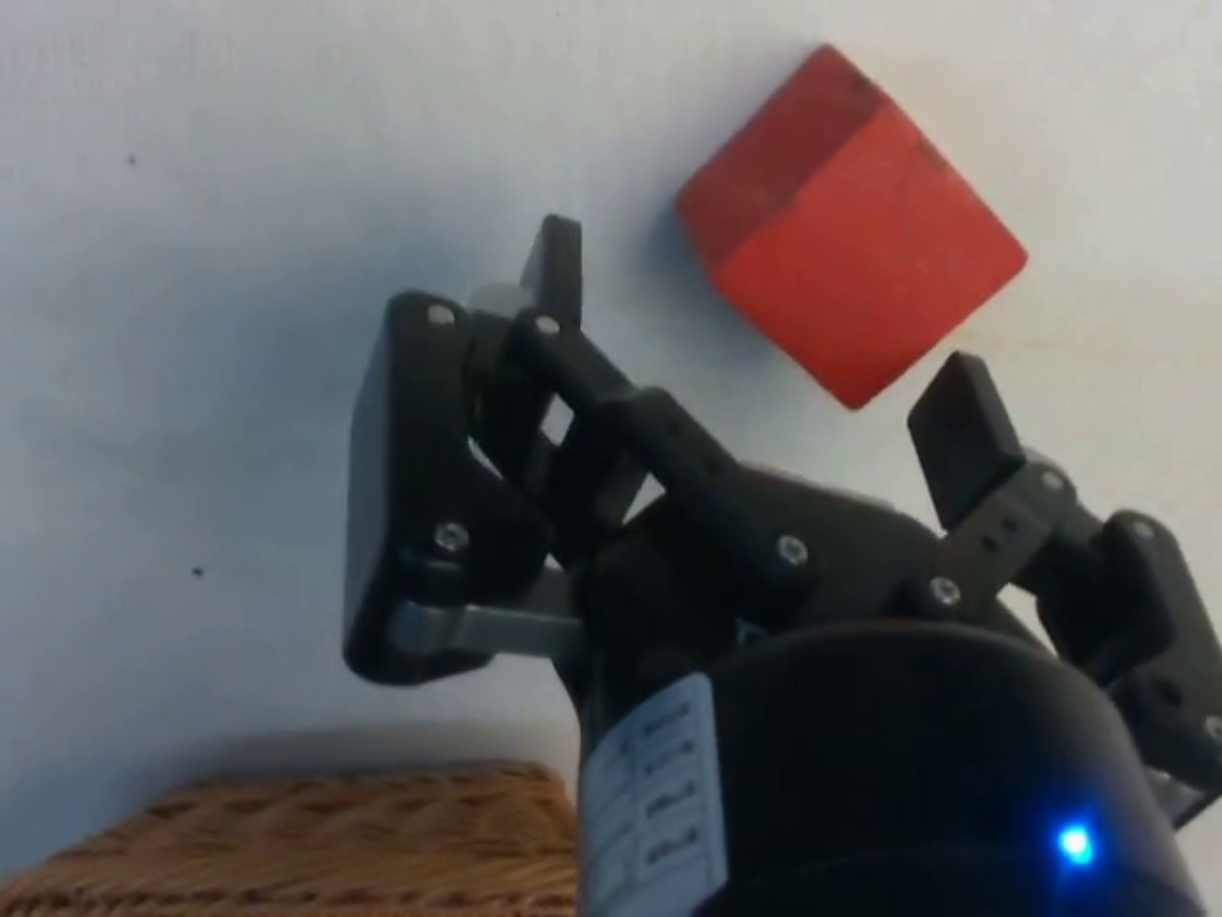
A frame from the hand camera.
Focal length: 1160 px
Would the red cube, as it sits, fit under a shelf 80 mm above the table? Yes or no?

Yes

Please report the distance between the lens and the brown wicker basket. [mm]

321 mm

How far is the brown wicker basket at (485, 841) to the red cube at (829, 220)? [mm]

192 mm

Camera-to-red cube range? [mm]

232 mm

